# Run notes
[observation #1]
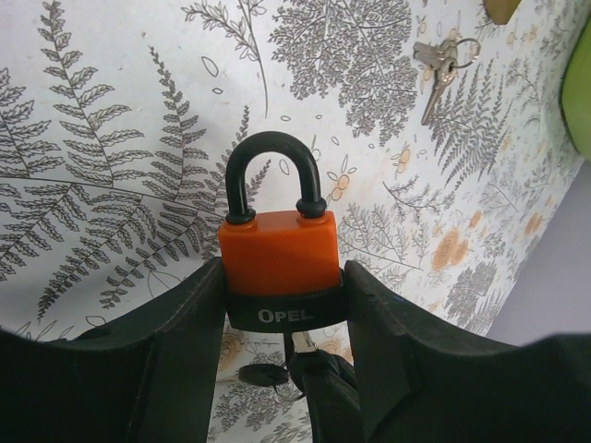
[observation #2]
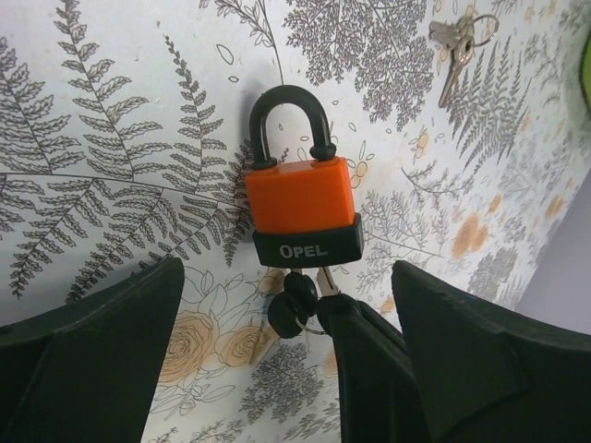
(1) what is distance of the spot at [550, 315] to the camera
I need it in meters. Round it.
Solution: 0.61
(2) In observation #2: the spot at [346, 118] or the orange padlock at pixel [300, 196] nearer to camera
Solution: orange padlock at pixel [300, 196]
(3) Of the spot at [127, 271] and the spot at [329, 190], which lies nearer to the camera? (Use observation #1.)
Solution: spot at [127, 271]
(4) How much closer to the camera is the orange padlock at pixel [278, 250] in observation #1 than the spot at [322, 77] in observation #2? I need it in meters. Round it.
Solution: 0.04
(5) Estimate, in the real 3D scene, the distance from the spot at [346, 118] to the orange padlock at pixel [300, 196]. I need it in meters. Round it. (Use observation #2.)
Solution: 0.07
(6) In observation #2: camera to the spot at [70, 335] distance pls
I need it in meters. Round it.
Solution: 0.08
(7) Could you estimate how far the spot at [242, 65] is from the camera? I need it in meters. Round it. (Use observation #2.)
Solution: 0.14
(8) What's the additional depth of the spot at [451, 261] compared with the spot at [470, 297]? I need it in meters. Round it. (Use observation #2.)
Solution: 0.25
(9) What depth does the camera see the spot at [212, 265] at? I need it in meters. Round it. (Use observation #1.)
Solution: 0.13
